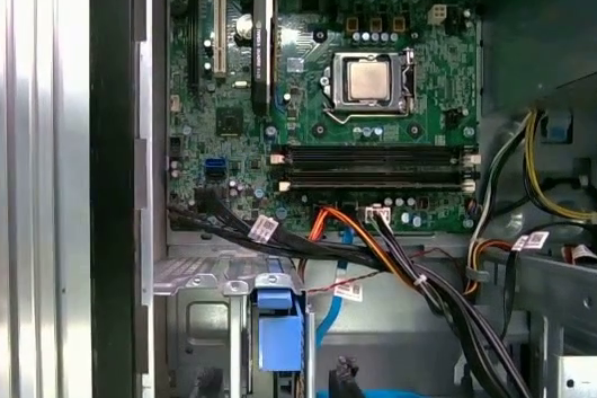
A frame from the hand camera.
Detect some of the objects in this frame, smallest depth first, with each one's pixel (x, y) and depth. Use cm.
blue plastic latch: [267, 299]; 21.1 cm
blue plastic latch: [281, 338]; 21.6 cm
black cable bundle: [228, 226]; 30.0 cm
silver computer processor: [361, 83]; 34.6 cm
black round object: [413, 130]; 35.1 cm

